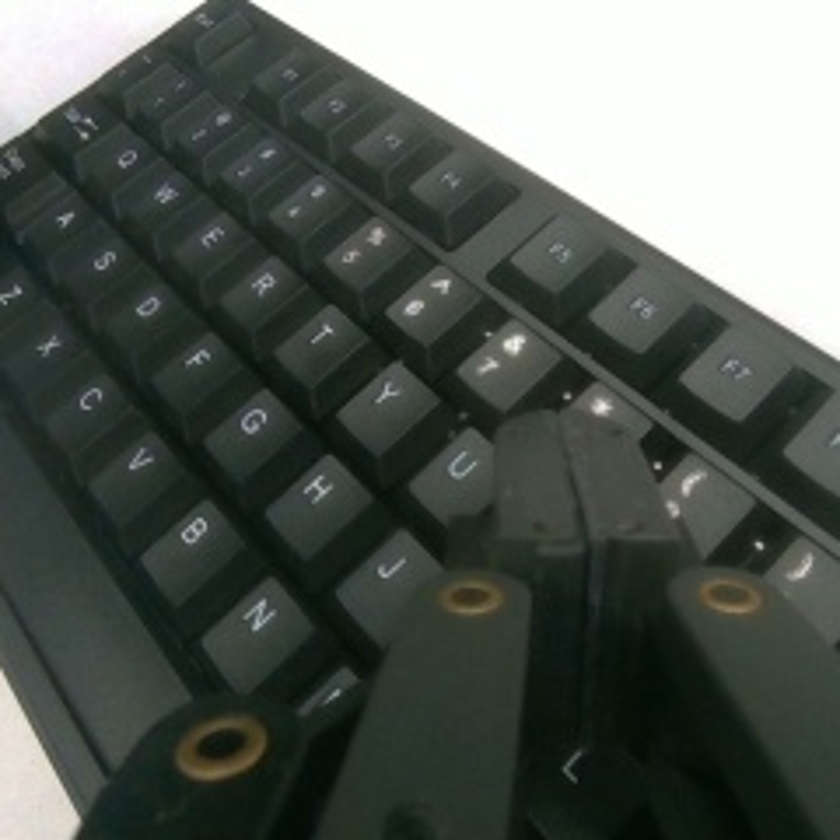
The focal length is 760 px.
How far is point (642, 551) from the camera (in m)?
0.07
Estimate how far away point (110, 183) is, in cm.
16.6
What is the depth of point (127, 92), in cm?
18.2
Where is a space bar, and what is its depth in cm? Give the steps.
Position in the image: (117, 677)
Endpoints: (18, 611), (98, 562)
Span in the image = √((98 − 18)² + (611 − 562)²) = 94 px
Real span ≈ 1.5 cm
Distance from the camera = focal length × real span ÷ span in the image = 760 × 1.5 ÷ 94 = 12.1 cm
